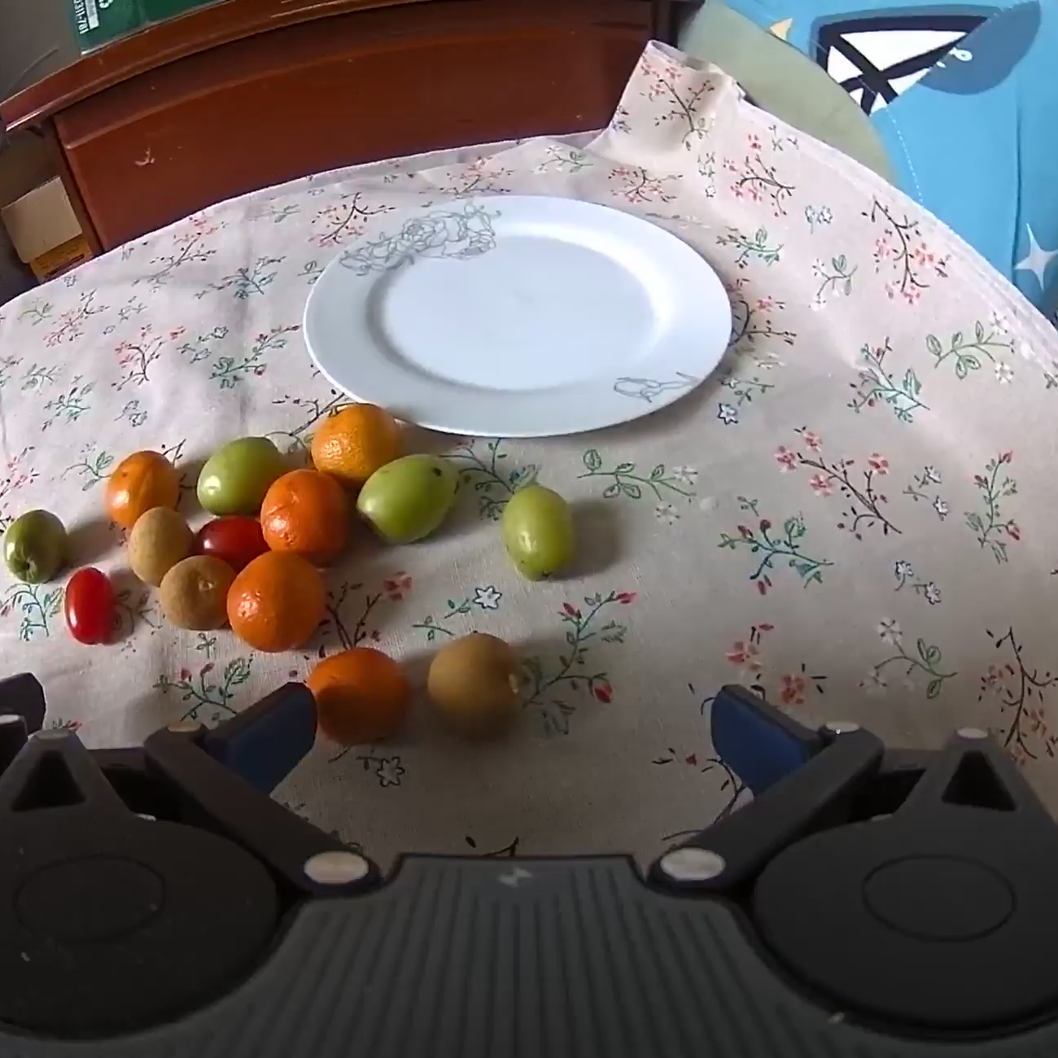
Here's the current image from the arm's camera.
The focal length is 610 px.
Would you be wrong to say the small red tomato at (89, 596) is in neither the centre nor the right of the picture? no
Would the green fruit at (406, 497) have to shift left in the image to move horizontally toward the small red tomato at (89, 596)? yes
